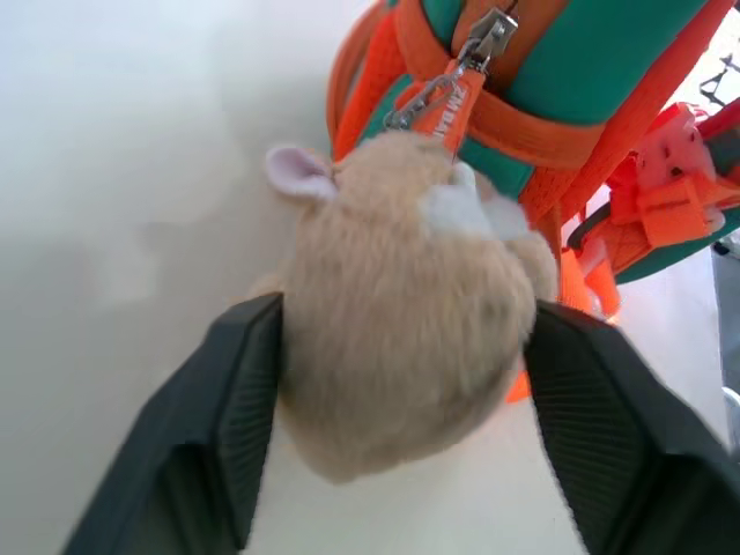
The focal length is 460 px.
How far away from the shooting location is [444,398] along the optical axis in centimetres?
8.2

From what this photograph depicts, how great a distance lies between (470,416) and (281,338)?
0.041 meters

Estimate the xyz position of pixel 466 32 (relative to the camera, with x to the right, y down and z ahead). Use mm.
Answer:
(25, -63, 116)

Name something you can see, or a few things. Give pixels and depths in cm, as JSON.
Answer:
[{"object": "beige plush bear", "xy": [405, 335], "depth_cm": 8.1}]

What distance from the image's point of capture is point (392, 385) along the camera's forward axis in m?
0.081

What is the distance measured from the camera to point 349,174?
0.329 feet

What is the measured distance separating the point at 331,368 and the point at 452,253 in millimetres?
31

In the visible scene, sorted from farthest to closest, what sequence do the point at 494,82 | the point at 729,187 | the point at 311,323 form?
the point at 729,187 → the point at 494,82 → the point at 311,323

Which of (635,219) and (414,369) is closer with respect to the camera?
(414,369)

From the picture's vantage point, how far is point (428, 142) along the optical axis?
111 mm

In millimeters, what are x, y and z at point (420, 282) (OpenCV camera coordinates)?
(9, 1, 83)

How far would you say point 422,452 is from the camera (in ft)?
0.309

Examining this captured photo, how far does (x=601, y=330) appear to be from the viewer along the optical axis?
3.07 inches

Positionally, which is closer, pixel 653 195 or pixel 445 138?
pixel 445 138

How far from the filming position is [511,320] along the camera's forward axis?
8.5 cm

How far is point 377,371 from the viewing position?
8.1 centimetres

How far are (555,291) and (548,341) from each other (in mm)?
23
